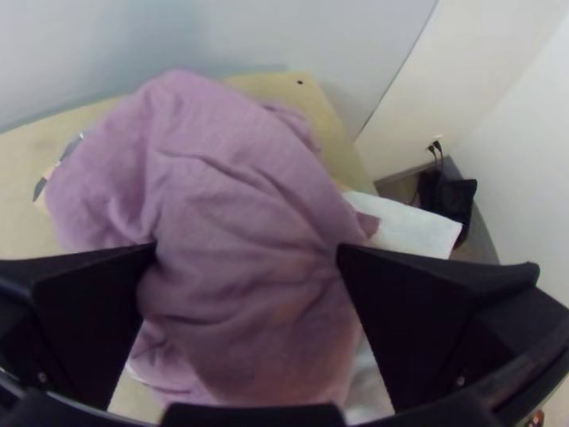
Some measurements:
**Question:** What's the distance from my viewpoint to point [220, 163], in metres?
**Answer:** I'd say 0.098 metres.

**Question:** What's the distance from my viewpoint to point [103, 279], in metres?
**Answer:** I'd say 0.059 metres.

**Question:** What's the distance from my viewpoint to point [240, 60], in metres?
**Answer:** I'd say 0.316 metres.

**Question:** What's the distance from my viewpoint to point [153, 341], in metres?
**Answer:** I'd say 0.083 metres.

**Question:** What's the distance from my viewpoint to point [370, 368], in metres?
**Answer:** I'd say 0.181 metres.

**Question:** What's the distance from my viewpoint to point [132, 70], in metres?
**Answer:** I'd say 0.253 metres.

